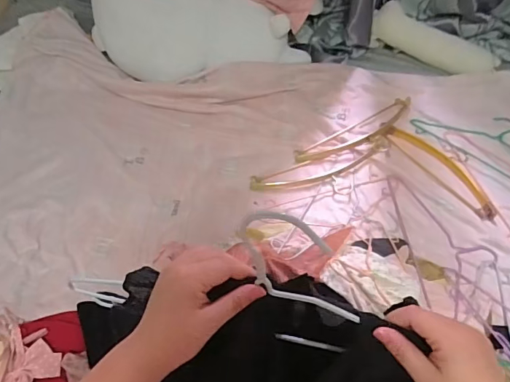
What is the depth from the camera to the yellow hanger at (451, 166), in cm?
112.2
